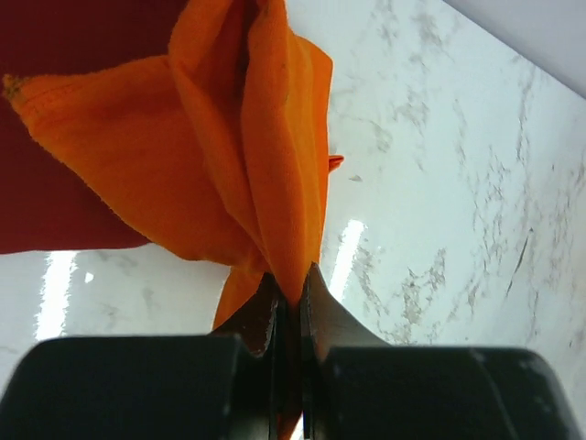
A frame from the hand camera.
camera depth of the spot at (282, 197) (centimeters) ... 12.2
depth at the spot at (257, 304) (centimeters) ... 9.4
measured depth of the spot at (442, 329) (centimeters) ... 43.7
distance from the spot at (442, 329) to the spot at (282, 197) (centimeters) ... 39.0
farther from lens, the spot at (70, 287) or the spot at (1, 135) ... spot at (70, 287)
the spot at (143, 302) depth from viewpoint (centimeters) ... 26.7
